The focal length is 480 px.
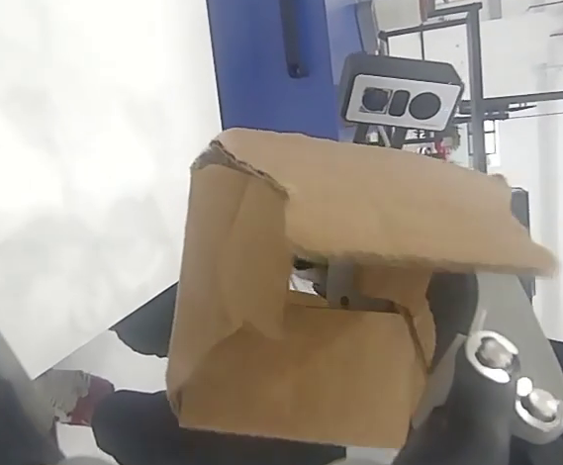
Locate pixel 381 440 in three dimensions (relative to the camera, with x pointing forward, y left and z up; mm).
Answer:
(140, -28, -58)

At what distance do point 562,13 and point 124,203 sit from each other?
7578 mm

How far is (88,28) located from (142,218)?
203mm

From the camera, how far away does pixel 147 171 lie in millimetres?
519

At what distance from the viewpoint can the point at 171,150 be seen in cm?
56.3

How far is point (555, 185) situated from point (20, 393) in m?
7.300

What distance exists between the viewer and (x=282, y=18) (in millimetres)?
700

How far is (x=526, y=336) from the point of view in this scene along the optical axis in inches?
3.82

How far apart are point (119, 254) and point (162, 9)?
308 mm

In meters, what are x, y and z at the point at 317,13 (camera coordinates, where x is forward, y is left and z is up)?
(0.702, -0.055, 0.331)

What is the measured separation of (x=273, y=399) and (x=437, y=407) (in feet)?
0.205

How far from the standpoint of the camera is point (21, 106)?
35.1cm

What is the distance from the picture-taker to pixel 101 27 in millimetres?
442

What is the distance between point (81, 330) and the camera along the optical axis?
16.46 inches

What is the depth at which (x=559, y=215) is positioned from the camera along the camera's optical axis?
21.309 feet

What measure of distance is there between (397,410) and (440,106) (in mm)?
200

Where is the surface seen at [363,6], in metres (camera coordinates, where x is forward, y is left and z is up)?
(1.071, -0.189, 0.517)

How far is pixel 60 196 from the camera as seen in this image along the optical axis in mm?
392
